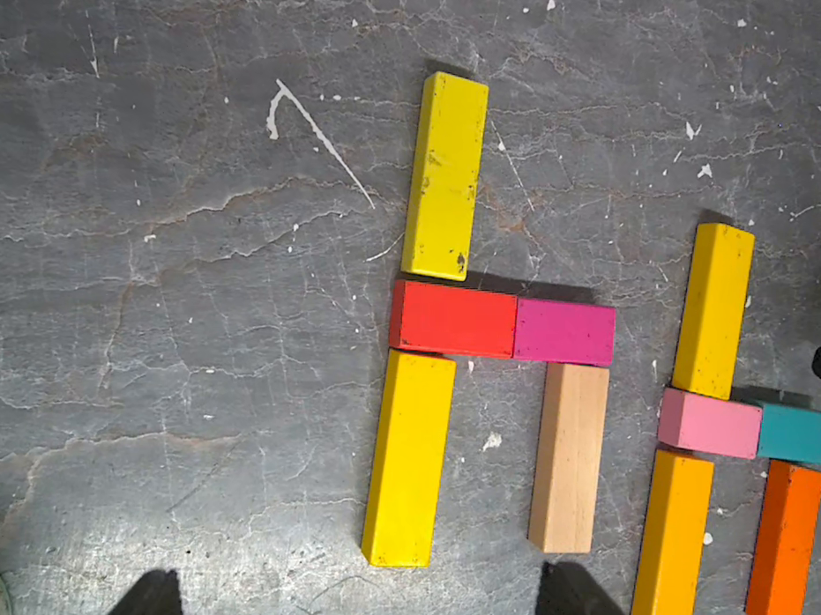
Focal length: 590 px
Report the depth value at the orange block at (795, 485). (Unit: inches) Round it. 14
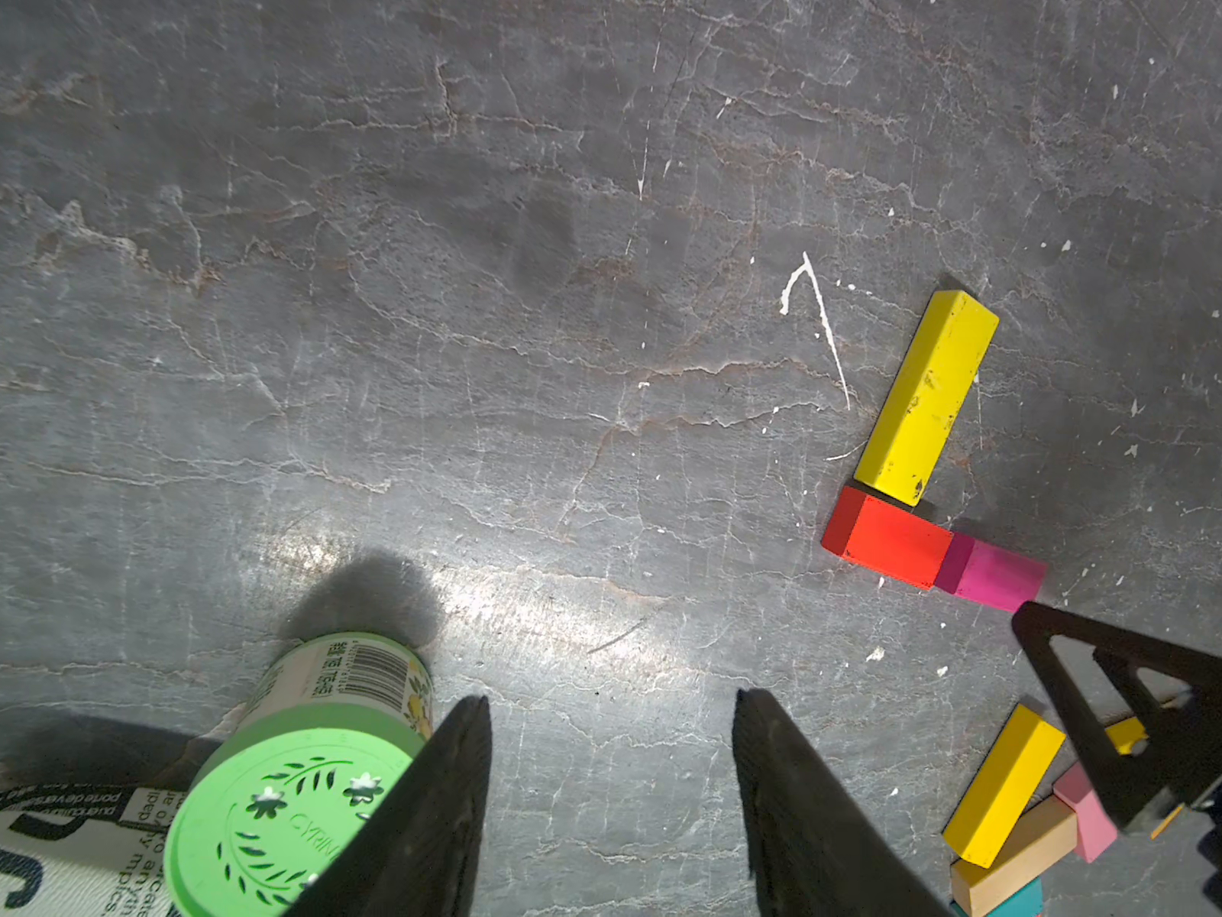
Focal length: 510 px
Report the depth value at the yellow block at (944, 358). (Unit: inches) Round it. 9
